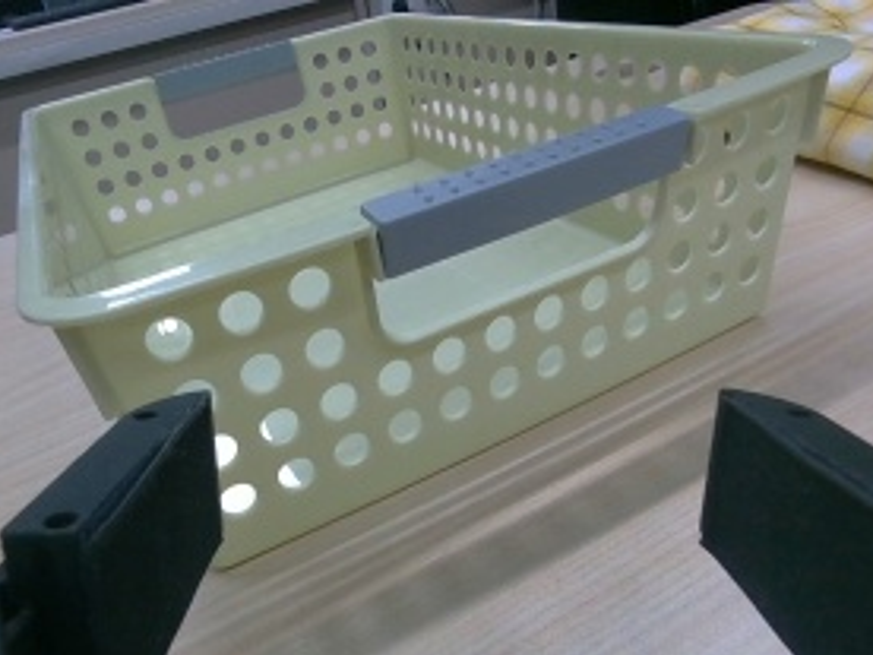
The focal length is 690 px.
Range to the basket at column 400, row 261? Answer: 136mm
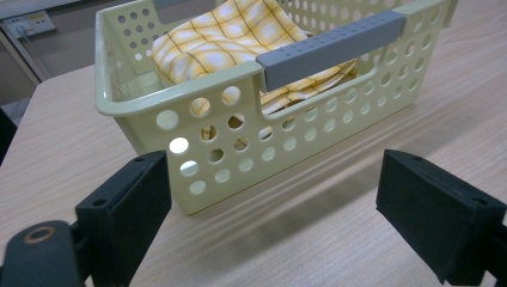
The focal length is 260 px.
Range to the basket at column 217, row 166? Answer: 139mm
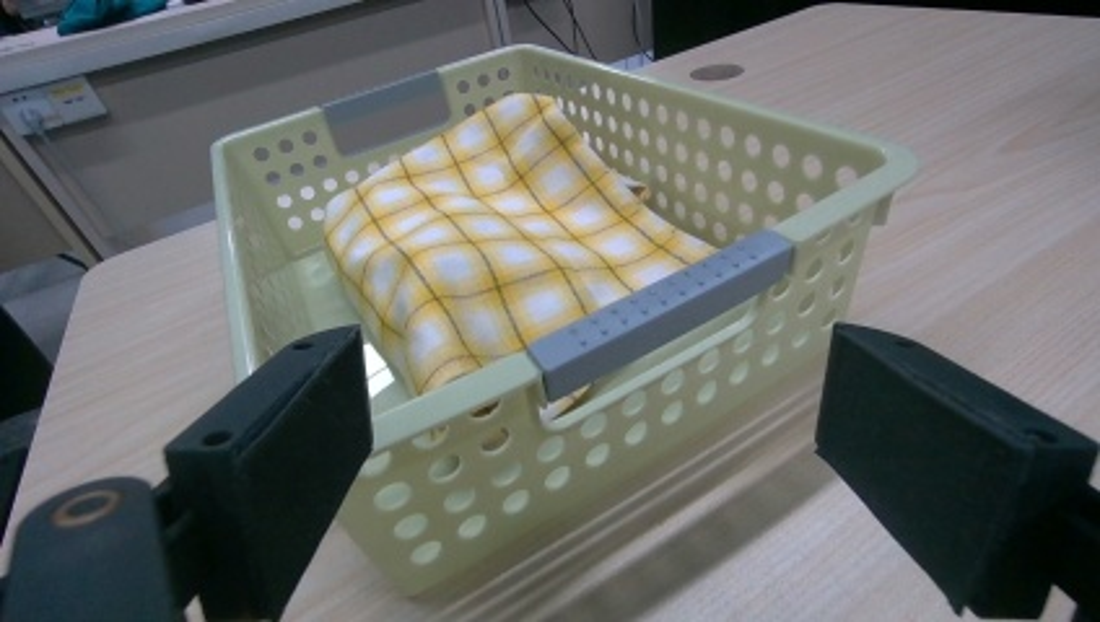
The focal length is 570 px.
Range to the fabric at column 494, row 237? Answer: 260mm
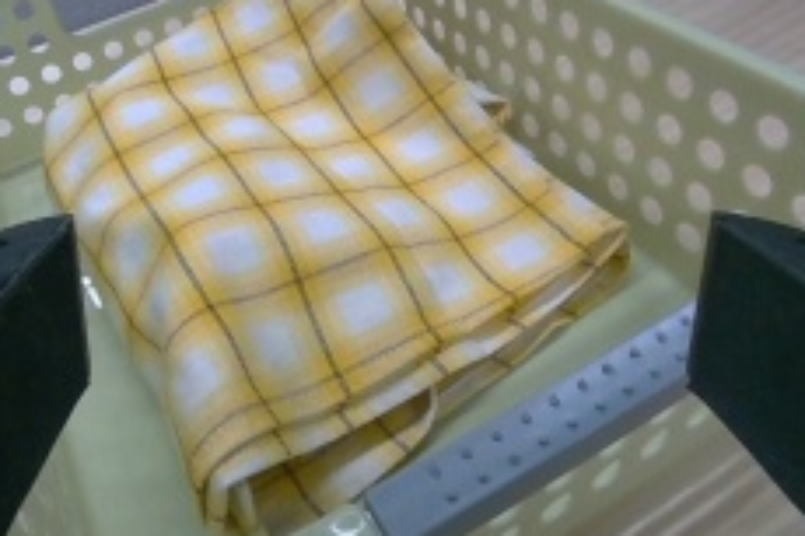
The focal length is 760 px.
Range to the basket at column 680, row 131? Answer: 218mm
